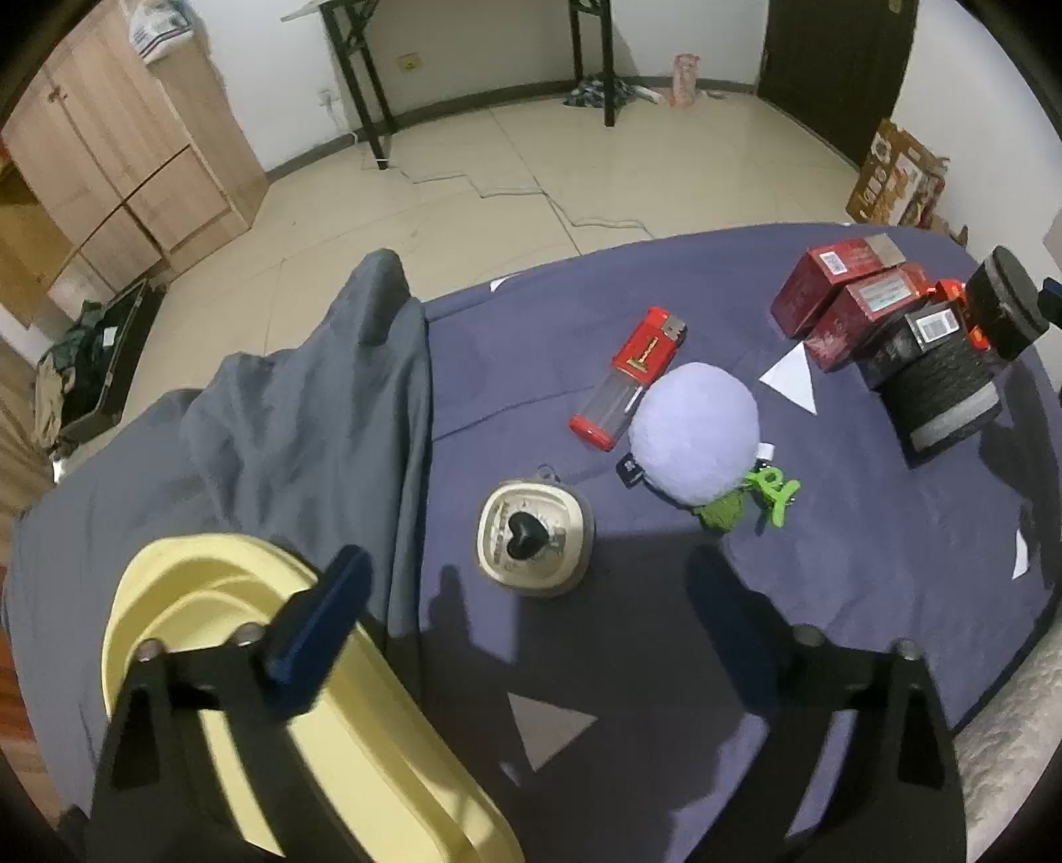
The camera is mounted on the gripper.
<question>Hooking the grey garment at (x=312, y=412) and towing it rightward across the picture would take it which way, away from the centre or toward the centre?</question>
<answer>toward the centre</answer>
<question>Suppose someone pokes the green clip so it slides left in the picture; does it go toward the centre or away from the centre of the frame?</question>
<answer>toward the centre</answer>
